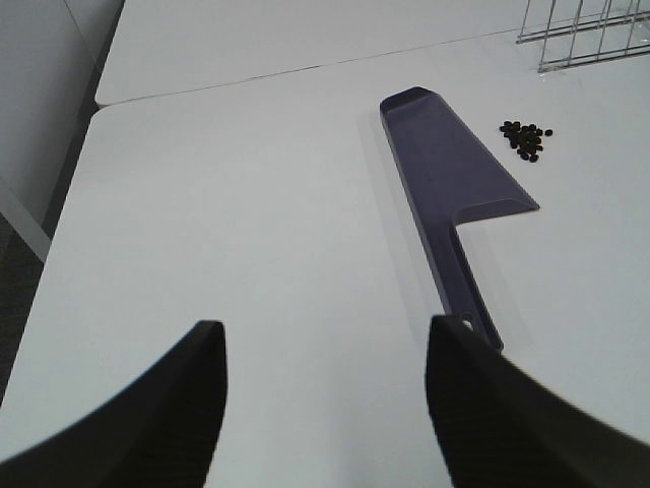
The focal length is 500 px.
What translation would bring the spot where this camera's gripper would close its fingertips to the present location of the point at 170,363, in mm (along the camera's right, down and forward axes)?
(-29, -5, -26)

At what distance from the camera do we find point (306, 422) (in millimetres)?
370

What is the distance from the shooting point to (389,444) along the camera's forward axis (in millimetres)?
353

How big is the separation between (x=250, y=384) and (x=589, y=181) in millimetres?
374

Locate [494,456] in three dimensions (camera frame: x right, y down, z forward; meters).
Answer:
(0.028, 0.038, 0.082)

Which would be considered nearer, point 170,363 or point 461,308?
point 170,363

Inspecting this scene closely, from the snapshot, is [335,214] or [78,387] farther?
[335,214]

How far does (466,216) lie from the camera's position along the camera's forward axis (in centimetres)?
48.2

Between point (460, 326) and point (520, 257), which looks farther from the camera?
point (520, 257)

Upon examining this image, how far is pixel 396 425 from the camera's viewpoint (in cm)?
36.2

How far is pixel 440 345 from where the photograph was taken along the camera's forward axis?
109 mm

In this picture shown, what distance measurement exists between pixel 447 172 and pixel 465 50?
245 mm

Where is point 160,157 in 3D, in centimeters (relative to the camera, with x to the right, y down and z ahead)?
(-19.4, -7.8, 60.1)

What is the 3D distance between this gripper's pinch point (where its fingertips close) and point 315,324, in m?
0.308

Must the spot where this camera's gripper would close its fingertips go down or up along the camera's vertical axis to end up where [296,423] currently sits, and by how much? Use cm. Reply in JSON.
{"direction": "down", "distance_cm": 11.6}

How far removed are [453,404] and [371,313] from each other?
1.068ft

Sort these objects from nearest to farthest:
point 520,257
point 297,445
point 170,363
point 170,363
point 297,445
point 520,257

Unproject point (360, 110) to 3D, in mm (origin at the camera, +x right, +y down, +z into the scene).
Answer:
(45, -138, 618)

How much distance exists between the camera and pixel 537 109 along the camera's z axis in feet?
1.908

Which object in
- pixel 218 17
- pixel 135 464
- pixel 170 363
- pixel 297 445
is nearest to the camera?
pixel 135 464

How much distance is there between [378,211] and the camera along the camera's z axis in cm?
50.1

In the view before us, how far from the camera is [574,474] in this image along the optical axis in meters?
0.062

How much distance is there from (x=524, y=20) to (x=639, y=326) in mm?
482

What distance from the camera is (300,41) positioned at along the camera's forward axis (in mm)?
747

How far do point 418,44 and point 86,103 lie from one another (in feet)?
1.664

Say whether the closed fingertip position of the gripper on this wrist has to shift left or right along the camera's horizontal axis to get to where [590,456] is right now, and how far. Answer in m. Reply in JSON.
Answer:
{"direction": "right", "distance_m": 0.035}

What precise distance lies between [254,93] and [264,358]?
0.387 meters
